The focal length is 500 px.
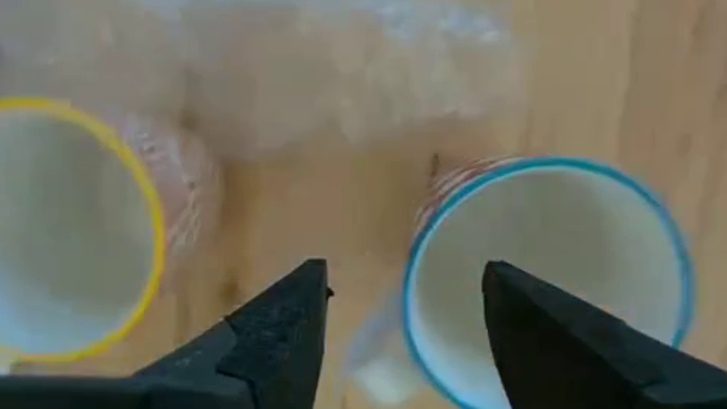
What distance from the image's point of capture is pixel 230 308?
0.25 metres

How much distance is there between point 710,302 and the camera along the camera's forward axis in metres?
0.25

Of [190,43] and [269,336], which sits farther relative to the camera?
[190,43]

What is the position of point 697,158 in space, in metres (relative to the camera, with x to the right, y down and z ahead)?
(0.157, -0.022, 0.238)

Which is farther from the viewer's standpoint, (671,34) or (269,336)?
(671,34)

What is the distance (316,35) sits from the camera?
0.23 metres

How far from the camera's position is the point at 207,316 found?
0.26 m

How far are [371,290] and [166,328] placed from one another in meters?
0.11

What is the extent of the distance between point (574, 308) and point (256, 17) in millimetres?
203

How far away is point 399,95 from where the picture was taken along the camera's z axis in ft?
0.77

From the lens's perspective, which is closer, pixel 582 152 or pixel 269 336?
pixel 269 336

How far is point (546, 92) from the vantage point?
23.4 cm

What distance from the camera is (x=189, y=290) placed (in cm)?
25.3

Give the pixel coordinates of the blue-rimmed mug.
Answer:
[555, 232]

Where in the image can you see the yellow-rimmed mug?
[31,225]

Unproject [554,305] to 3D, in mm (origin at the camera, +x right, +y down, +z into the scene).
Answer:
(31, 16, 82)

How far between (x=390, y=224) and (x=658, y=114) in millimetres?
136

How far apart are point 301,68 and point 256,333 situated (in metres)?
0.19

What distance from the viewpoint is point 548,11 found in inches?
8.98
